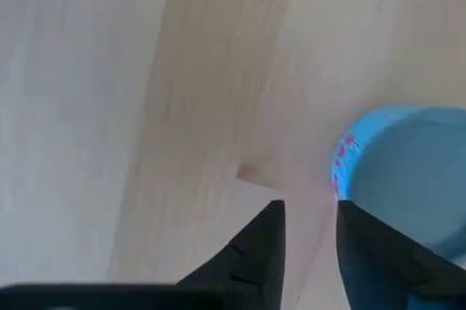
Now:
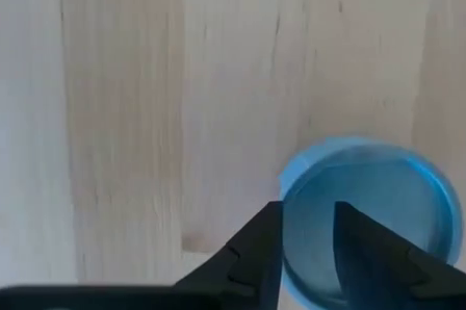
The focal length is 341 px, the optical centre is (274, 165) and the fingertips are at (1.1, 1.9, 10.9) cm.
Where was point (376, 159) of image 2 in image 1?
[441, 126]
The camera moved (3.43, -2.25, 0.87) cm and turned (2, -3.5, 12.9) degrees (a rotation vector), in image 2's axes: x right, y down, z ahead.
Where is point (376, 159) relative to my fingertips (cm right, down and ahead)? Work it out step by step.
In image 1: (441, 126)
Lens distortion: small
Corrected for the turn = (441, 126) rotated by (-2, 3.5, -12.9) degrees = (454, 97)
Shift in x = 454 - 376 = 78 px
Pixels from centre = 454 - 274 = 180 px
Depth = (focal length * move right - pixels from centre * move ahead) / shift = (341 * 3.43 - 180 * 0.87) / 78 = (1169.63 - 156.6) / 78 = 1013.03 / 78 = 13.0 cm
Right of the camera = (x - centre x) * depth / focal length = (376 - 274) * 13.0 / 341 = 3.9 cm
Down from the camera = (y - centre y) * depth / focal length = (159 - 165) * 13.0 / 341 = -0.2 cm
Offset = (right, down, depth) - fingertips = (3.9, -0.2, 13.0) - (1.1, 1.9, 10.9) = (2.8, -2.1, 2.1) cm
Would the fingertips close on that exact spot? no
